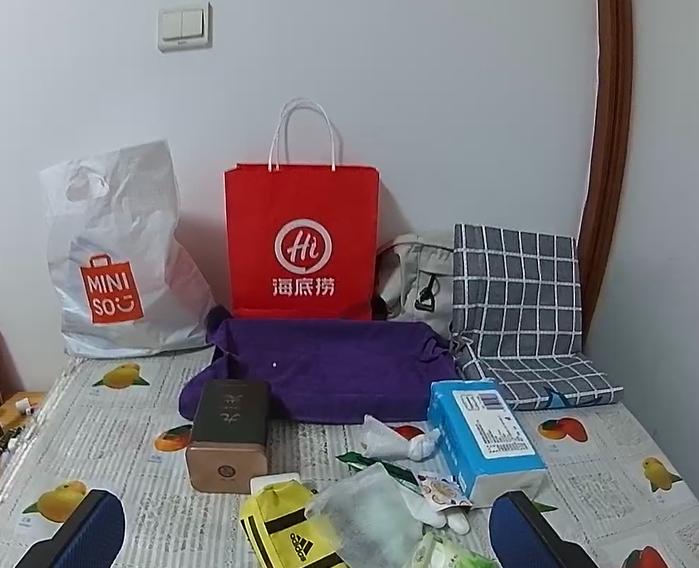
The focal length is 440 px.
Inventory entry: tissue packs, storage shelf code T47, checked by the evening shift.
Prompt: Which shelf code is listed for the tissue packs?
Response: T47

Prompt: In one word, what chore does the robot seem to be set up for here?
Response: Tidying

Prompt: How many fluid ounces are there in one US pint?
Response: 16 fluid ounces

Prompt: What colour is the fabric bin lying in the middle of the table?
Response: The fabric bin is purple.

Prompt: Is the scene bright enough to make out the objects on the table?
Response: Yes, it's lit well enough to see the objects clearly.

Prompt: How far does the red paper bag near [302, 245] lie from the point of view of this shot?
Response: 0.658 m

